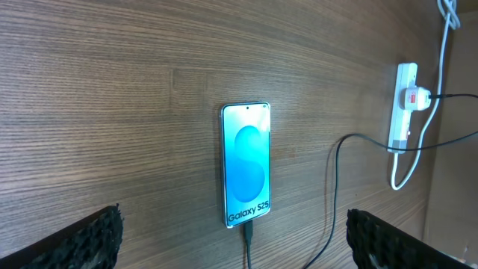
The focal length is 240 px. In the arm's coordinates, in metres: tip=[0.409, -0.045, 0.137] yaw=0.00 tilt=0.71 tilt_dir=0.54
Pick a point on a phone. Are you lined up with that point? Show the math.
Phone: pixel (244, 118)
Spot straight below the gripper: (137, 155)
Gap right in the picture ~ 0.116 m
Gap up in the picture ~ 0.032 m
Picture right, in the arm's axes = (cos(yaw), sin(yaw)) = (cos(0.00), sin(0.00)) = (1.000, 0.000)
Picture up, in the arm's axes = (-sin(yaw), cos(yaw)) = (0.000, 1.000)
Move = gap right * picture right + gap up * picture up = 0.116 * (1.000, 0.000) + 0.032 * (0.000, 1.000) = (0.116, 0.032) m
Goal = tip + move = (0.409, -0.045) + (0.116, 0.032) = (0.525, -0.013) m
Length of the move = sqrt(0.116**2 + 0.032**2) = 0.120 m
Lined up (within 0.02 m)? 0.120 >= 0.02, so no
